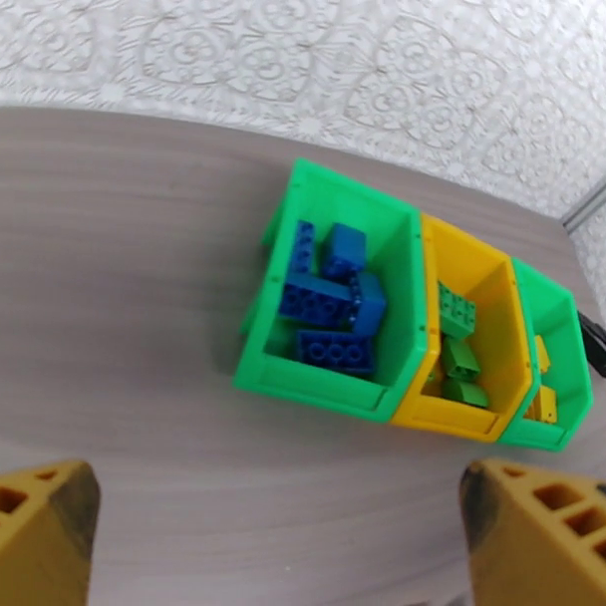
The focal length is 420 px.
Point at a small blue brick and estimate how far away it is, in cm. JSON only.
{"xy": [370, 301], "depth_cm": 31.9}
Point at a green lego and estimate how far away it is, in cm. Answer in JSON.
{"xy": [457, 312], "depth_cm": 34.6}
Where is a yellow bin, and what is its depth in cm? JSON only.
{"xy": [466, 263], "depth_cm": 38.0}
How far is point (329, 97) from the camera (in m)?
0.45
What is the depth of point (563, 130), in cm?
48.7
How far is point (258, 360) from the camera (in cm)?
26.7
